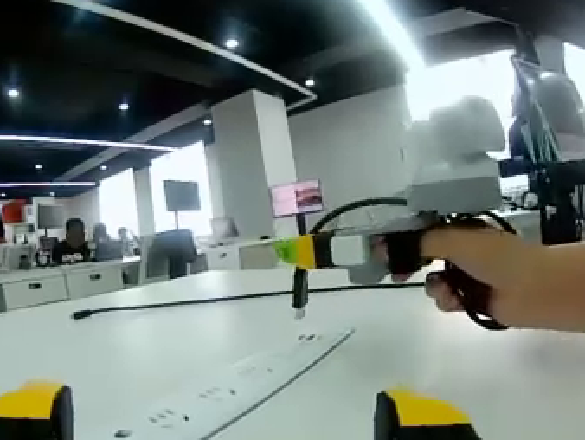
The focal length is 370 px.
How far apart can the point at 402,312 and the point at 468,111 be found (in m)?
0.249

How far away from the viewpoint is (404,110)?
4783 millimetres

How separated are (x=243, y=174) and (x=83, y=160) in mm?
3131

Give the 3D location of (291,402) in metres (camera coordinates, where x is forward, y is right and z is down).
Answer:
(0.214, 0.004, 0.116)

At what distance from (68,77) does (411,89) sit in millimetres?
4290

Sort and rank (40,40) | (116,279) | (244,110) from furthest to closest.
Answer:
(244,110)
(40,40)
(116,279)

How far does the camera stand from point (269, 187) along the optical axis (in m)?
4.238

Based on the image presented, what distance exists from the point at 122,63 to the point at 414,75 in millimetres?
3666

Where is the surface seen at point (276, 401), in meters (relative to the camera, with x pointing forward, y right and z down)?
(0.218, -0.006, 0.117)

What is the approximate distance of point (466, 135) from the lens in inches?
8.34

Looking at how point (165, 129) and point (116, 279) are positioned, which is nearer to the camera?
point (116, 279)

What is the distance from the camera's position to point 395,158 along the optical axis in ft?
16.114

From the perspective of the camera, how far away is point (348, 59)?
4203 mm

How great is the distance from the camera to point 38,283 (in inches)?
65.82

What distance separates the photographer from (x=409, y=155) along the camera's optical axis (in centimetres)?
24.3

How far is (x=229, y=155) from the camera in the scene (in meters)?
4.496

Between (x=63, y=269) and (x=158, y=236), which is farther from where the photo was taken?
(x=158, y=236)

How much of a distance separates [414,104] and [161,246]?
3.830 m

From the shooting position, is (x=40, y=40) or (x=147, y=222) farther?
(x=147, y=222)

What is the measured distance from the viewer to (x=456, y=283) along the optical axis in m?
0.246

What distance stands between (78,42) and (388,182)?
13.713 feet

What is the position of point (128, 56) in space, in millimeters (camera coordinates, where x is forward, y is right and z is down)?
(3187, -1600, -1693)

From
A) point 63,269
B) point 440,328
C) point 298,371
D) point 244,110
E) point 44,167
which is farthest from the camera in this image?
point 44,167
